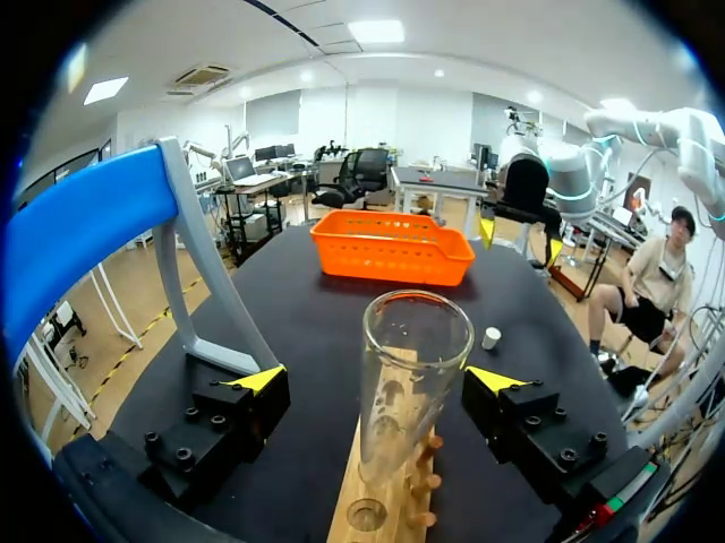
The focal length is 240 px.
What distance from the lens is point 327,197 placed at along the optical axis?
2.089 m

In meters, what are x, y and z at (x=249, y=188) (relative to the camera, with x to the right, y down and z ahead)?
(-0.978, -0.747, 1.608)

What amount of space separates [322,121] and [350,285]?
548.2 cm

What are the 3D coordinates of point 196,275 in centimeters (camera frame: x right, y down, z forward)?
(-172.3, -7.3, 187.3)

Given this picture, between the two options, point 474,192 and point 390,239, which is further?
point 474,192

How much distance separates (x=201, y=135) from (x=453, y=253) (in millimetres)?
5655

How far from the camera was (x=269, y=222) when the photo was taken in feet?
7.971

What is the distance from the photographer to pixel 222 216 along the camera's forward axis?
106.75 inches

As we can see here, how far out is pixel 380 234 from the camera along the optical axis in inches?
20.97

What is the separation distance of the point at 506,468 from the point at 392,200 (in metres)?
3.891

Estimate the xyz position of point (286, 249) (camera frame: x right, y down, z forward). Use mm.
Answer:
(-212, -81, 549)

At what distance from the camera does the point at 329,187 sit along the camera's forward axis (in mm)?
2123

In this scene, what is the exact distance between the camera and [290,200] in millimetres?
4016

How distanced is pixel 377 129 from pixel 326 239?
197.62 inches

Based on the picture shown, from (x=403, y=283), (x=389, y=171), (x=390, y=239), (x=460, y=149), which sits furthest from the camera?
(x=460, y=149)

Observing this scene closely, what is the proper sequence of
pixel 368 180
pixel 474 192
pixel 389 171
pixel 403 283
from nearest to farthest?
pixel 403 283
pixel 474 192
pixel 368 180
pixel 389 171

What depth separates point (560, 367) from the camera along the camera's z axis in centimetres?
26.2

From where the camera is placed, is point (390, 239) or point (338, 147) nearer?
point (390, 239)

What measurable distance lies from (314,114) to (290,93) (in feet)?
2.953

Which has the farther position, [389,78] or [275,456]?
[389,78]

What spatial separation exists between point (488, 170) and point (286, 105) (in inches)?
185.87

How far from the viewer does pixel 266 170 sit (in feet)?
14.779

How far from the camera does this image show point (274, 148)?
4.645 m
